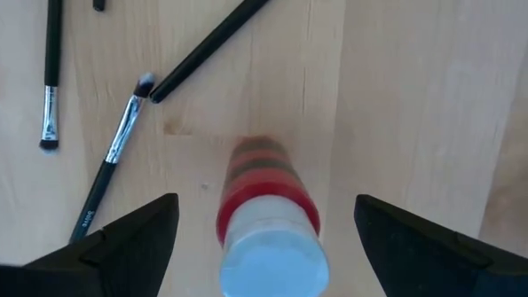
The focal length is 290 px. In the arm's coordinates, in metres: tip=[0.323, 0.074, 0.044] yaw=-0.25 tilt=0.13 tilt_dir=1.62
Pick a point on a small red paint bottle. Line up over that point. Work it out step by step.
Small red paint bottle: pixel (268, 190)
Spot straight below the gripper: (270, 206)
Gap right in the image ≈ -0.001 m
Gap up in the image ≈ 0.013 m
Image right, in the arm's axes = (cos(yaw), sin(yaw)) = (cos(-0.25), sin(-0.25)) = (0.969, -0.247)
Image up, in the arm's axes = (-sin(yaw), cos(yaw)) = (0.247, 0.969)
Move = gap right × image right + gap up × image up = -0.001 × (0.969, -0.247) + 0.013 × (0.247, 0.969) = (0.002, 0.013) m
Goal = tip + move = (0.323, 0.074) + (0.002, 0.013) = (0.325, 0.087) m
Length of the move = √(0.002² + 0.013²) = 0.013 m
Lined up before the move (within 0.02 m)? 0.013 < 0.02, so yes
